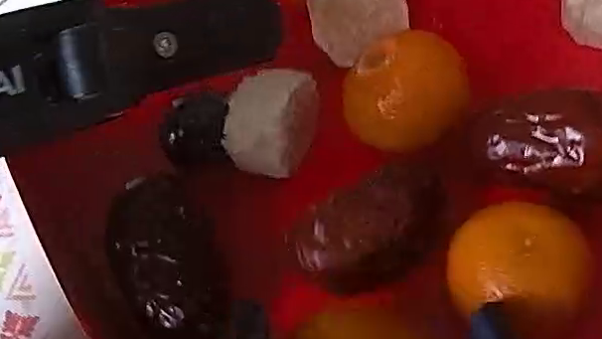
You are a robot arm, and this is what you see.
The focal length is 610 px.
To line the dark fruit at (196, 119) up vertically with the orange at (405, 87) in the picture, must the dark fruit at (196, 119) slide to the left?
no

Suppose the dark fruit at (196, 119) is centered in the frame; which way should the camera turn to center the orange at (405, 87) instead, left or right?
right

